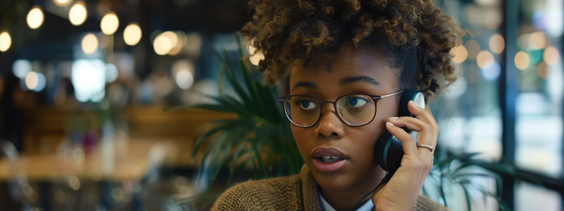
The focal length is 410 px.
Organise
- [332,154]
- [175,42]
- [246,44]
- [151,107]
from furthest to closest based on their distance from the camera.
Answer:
[175,42]
[151,107]
[246,44]
[332,154]

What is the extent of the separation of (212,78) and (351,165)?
27.2 feet

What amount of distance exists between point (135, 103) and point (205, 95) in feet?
20.0

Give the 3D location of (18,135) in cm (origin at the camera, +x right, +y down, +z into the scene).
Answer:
(-375, 42, 582)

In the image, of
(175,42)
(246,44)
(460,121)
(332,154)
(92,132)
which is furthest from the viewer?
(175,42)

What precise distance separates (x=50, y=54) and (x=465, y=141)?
820 cm

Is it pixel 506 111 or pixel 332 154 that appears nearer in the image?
pixel 332 154

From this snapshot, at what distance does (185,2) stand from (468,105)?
19.9ft

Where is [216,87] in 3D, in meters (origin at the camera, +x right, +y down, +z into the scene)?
(-1.30, -0.36, 8.05)

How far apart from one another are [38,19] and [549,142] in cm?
436

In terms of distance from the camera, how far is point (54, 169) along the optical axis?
3.38 meters

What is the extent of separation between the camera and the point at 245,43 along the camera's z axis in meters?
1.33

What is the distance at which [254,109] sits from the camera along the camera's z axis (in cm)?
145

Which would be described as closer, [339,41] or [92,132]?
[339,41]

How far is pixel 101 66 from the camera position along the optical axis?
8.56m

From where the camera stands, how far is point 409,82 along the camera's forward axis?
981 mm

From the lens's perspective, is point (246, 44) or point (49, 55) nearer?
point (246, 44)

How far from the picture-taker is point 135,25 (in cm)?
538

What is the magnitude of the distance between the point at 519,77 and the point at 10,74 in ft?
20.7

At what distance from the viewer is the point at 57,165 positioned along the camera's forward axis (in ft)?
11.6

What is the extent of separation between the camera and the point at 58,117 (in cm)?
597

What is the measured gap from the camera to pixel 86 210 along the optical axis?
3.92 m

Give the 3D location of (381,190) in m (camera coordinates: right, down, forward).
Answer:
(0.22, 0.19, 0.90)
